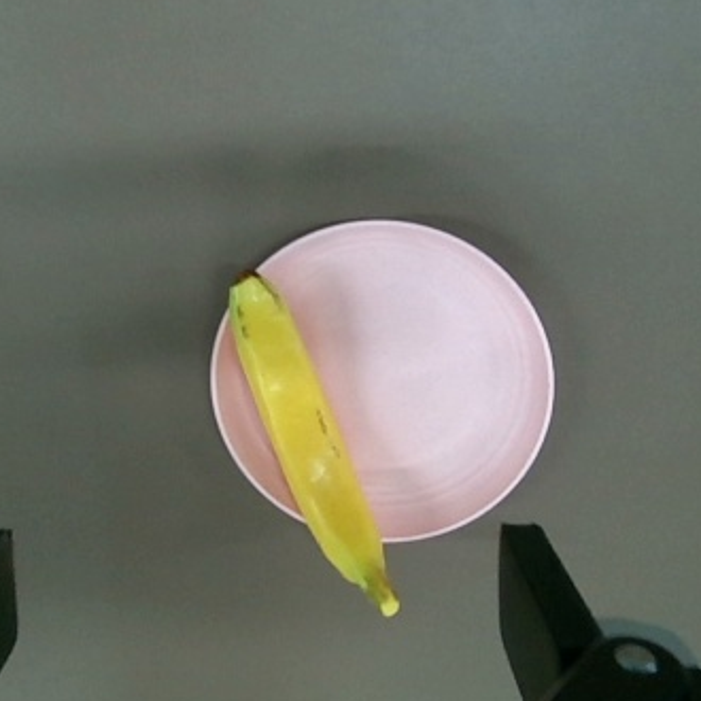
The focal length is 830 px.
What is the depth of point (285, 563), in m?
0.532
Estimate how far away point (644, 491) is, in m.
0.495
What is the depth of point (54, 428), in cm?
52.9
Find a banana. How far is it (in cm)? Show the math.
Position in the image: (294, 408)
Endpoints: (241, 277), (370, 598)
Size in the image = √((370 − 241)² + (598 − 277)²) = 346 px
True size ≈ 18.7 cm
Depth = focal length × true size ÷ size in the image = 830 × 18.7 ÷ 346 = 44.9 cm
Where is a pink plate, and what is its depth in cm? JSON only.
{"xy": [425, 343], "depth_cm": 48.3}
